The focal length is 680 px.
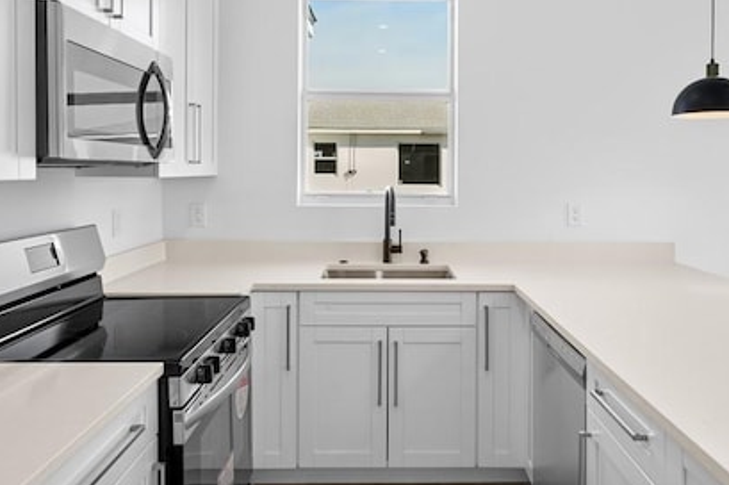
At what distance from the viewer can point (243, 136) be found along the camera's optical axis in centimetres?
334

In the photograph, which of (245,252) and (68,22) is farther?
(245,252)

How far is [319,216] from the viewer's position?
11.1 feet

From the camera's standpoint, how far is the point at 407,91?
3.41 metres

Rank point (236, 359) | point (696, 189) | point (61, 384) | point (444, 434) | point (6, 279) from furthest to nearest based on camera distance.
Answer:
point (696, 189) → point (444, 434) → point (236, 359) → point (6, 279) → point (61, 384)

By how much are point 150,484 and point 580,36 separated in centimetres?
275

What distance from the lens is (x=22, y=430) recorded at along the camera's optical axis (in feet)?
4.07

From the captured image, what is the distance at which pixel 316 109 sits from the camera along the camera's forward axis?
3.45 meters

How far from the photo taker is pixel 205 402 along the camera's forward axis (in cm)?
193

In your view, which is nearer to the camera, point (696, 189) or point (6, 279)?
point (6, 279)

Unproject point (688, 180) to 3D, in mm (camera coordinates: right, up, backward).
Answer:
(1623, 308, -3321)

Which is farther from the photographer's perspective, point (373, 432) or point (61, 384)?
point (373, 432)

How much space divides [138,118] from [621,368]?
156 centimetres

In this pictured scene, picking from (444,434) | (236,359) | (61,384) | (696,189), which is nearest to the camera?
(61,384)

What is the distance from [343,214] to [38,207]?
1.49 m

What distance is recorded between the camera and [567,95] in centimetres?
330

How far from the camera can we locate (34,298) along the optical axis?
2.05 metres

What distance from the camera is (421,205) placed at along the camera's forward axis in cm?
339

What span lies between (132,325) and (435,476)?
1494 mm

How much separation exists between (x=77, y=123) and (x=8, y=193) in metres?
0.51

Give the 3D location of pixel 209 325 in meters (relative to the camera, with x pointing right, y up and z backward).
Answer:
(-0.46, -0.24, -2.04)

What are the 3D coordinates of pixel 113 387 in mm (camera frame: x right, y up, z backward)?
(-531, -305, -1482)

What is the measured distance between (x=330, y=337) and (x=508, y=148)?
51.9 inches
